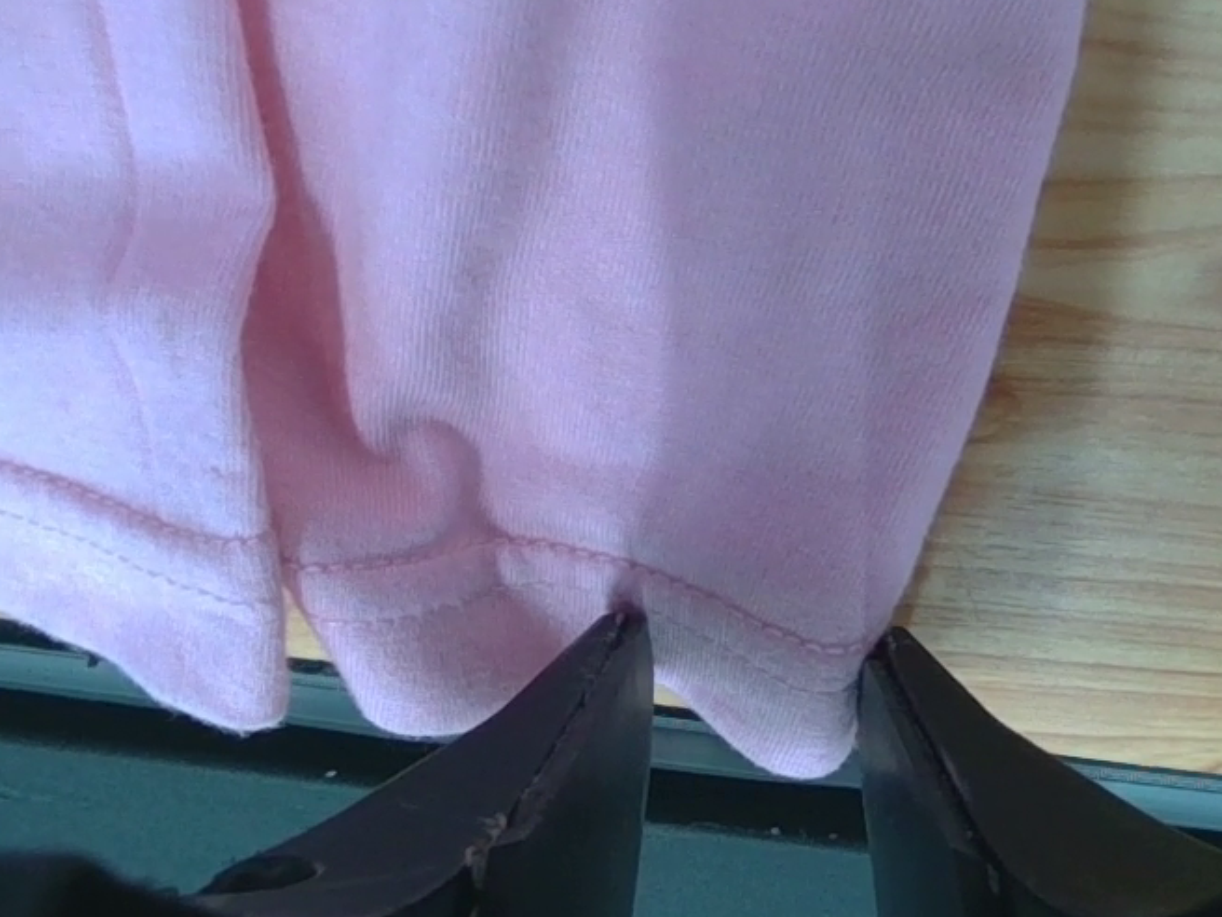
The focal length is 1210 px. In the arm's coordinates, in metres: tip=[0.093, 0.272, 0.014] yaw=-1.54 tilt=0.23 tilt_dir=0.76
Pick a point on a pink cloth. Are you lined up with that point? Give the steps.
Pink cloth: at (343, 224)
Going straight down, the gripper lands at: (748, 654)
Error right in the picture ~ -0.038 m
Error up in the picture ~ 0.058 m
Picture right, in the arm's axes = (cos(yaw), sin(yaw)) = (cos(-1.54), sin(-1.54)) = (0.031, -1.000)
Picture up, in the arm's axes = (-sin(yaw), cos(yaw)) = (1.000, 0.031)
Move = error right * picture right + error up * picture up = -0.038 * (0.031, -1.000) + 0.058 * (1.000, 0.031) = (0.057, 0.040) m
Target = tip + move = (0.093, 0.272) + (0.057, 0.040) = (0.150, 0.312) m
Distance to move = sqrt(0.057**2 + 0.040**2) = 0.070 m
Lined up (within 0.02 m)? 0.070 >= 0.02, so no
